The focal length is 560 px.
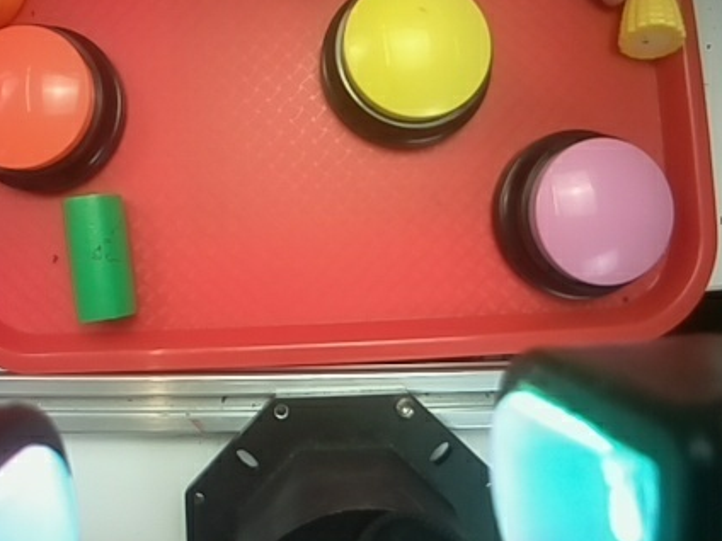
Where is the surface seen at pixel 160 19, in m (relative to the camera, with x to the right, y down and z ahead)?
(-0.108, -0.137, 0.288)

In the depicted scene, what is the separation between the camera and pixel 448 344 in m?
0.30

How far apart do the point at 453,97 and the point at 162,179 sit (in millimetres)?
156

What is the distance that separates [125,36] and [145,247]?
117 millimetres

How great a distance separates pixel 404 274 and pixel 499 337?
58 millimetres

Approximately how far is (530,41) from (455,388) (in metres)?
0.20

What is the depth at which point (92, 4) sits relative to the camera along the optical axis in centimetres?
28.3

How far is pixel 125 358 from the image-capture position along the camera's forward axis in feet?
0.90

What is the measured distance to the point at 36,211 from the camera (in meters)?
0.28

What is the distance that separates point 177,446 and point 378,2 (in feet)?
0.82

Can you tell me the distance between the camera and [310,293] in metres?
0.30

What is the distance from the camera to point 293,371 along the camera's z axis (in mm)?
293

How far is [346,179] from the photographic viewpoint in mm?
304

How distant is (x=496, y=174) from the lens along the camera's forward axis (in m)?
0.32

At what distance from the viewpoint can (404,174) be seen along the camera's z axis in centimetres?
30.8

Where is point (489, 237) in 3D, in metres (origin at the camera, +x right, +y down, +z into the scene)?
(0.070, -0.018, 0.315)

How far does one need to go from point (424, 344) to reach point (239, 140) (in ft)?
0.47

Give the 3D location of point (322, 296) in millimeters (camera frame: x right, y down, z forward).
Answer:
(-20, 14, 303)
